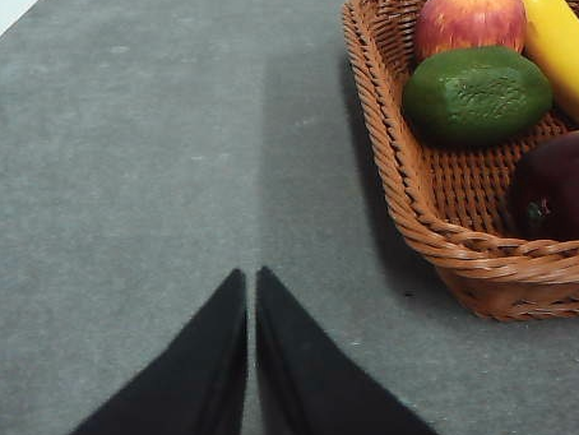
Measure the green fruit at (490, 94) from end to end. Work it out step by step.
True size ~ 8.1 cm
Opposite edges: (402, 103), (550, 89)
Size in the image = sqrt((550 - 402)**2 + (103 - 89)**2) = 149 px
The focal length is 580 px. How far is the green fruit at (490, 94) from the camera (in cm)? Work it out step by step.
Distance from the camera = focal length * true size / size in the image = 580 * 8.1 / 149 = 31.5 cm
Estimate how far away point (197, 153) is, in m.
0.38
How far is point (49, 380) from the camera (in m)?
0.24
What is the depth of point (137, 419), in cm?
7.2
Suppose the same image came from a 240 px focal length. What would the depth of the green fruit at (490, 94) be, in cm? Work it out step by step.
Distance from the camera = focal length * true size / size in the image = 240 * 8.1 / 149 = 13.0 cm
